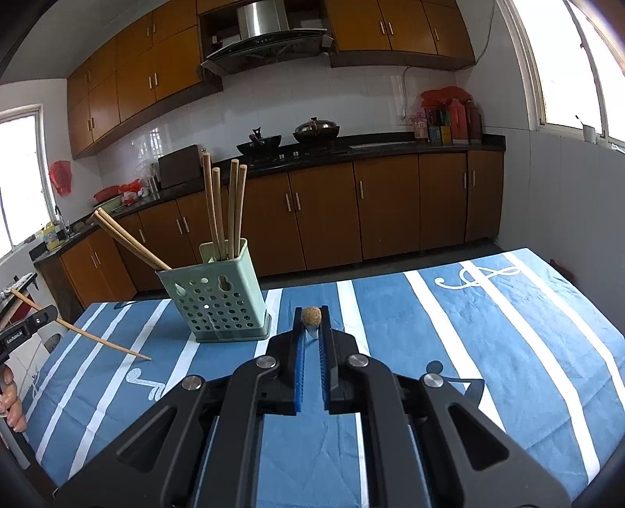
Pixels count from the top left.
**Question:** What's the distance to the point at (220, 133) from the camera position? Round it. Answer in a sentence.
**Answer:** The z-distance from the camera to the point at (220, 133) is 1.7m.

**Question:** Who's closer to the camera, the point at (348, 360) or the point at (231, 363)? Answer in a sentence.
**Answer:** Between the point at (231, 363) and the point at (348, 360), the nearer to the camera turns out to be the point at (348, 360).

**Question:** whether the point at (290, 106) is farther from the viewer than the point at (468, 294)
True or false?
**Answer:** true

**Question:** From the camera's point of view, is the point at (469, 222) more than 2m away? True or false?
**Answer:** false

